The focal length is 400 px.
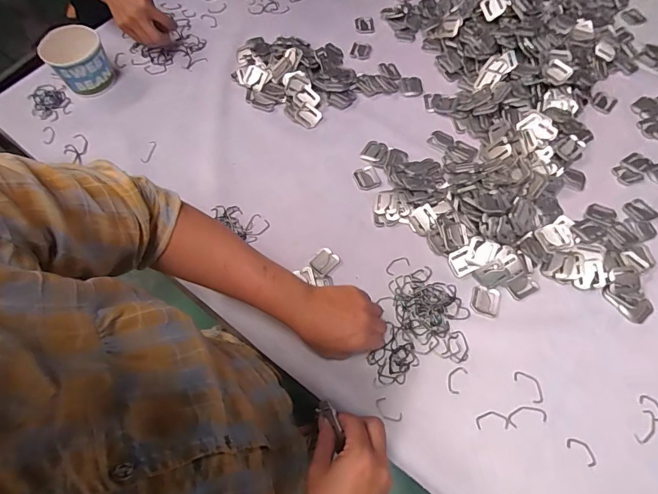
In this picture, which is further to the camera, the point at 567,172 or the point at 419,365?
the point at 567,172

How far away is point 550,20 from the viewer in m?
0.711

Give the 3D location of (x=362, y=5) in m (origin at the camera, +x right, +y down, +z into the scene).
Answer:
(0.065, -0.471, 0.776)

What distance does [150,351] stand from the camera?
0.278 metres

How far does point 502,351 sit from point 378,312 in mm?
172

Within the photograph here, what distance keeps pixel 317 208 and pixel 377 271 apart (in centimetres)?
13.6

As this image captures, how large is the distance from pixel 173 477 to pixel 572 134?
66.9 cm

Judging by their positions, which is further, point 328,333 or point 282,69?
point 282,69

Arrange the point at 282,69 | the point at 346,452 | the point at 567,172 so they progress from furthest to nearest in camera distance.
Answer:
the point at 282,69 → the point at 567,172 → the point at 346,452

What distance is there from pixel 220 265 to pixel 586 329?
1.510ft

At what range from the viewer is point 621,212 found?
1.915 feet

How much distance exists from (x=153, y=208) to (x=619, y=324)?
0.576 metres

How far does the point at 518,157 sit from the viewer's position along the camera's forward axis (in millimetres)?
591

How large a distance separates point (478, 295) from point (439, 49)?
46.0cm

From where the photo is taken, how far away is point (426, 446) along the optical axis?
0.465 metres

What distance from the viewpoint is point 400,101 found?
683 mm

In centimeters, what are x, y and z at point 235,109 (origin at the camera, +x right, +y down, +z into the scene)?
(-16.1, -23.5, 68.1)

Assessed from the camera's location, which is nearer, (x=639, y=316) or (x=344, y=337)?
(x=344, y=337)

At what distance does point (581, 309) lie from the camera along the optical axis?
1.706 ft

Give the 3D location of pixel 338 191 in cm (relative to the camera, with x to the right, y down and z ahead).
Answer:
(1.4, -8.4, 61.0)

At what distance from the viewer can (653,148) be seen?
24.58 inches

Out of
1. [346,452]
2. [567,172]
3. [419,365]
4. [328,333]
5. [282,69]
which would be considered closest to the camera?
[346,452]

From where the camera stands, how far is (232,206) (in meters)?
0.595
